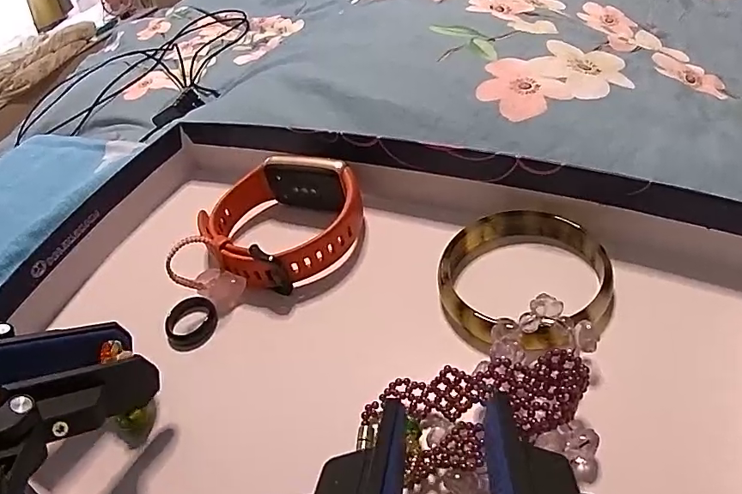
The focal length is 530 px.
Query: Can you estimate how wide the orange watch actually is? No need to be exact.
Result: 6 cm.
Query: Which is nearer in depth, the tray or the orange watch?
Result: The tray.
Query: What's the distance between the orange watch seen at x=289, y=180 and the blue floral-print quilt seen at x=647, y=33? No need to be exact.
Result: 56 cm.
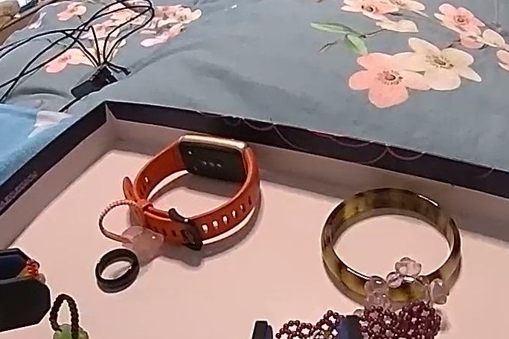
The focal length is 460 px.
Query: Which is nearer in depth, the blue floral-print quilt seen at x=495, y=35 or the orange watch?
Result: The orange watch.
Query: What's the distance between the blue floral-print quilt seen at x=495, y=35 and the orange watch seen at x=202, y=155? No need to be exact.
Result: 55 cm.
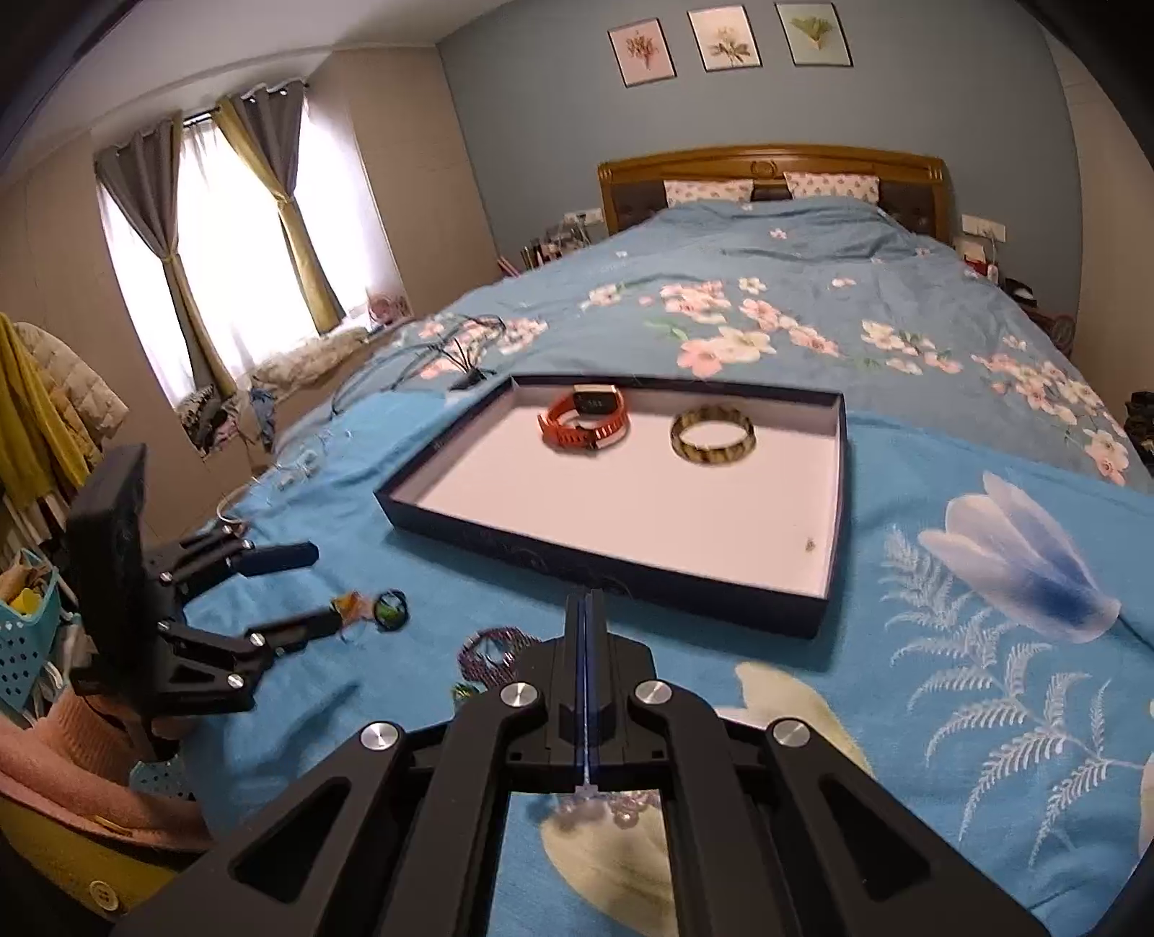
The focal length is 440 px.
Query: Which is nearer in depth, the box or the watch seen at x=591, y=401?
Result: The box.
Query: What's the distance between the box seen at x=739, y=541 and the watch seen at x=591, y=401? No need to be exact.
Result: 19 cm.
